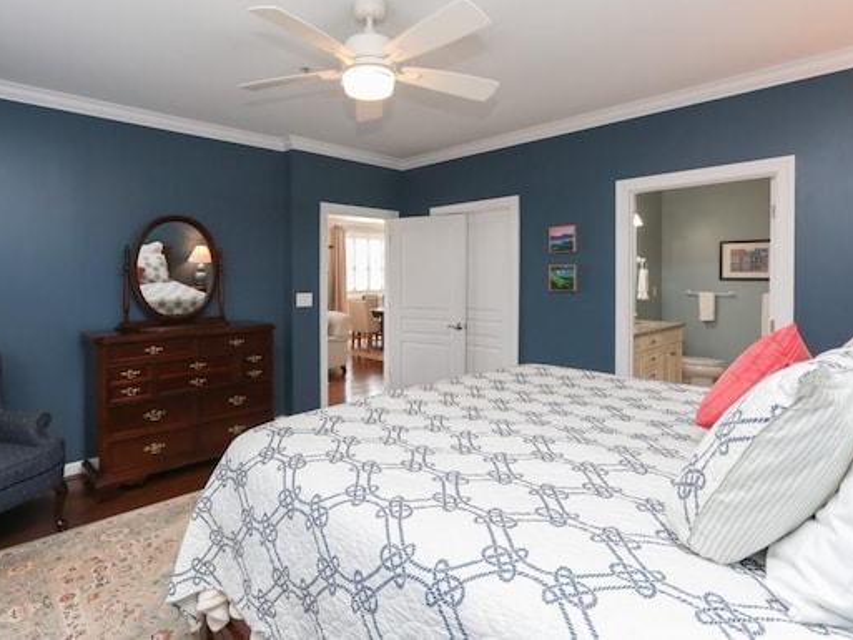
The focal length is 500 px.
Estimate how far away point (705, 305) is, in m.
5.154
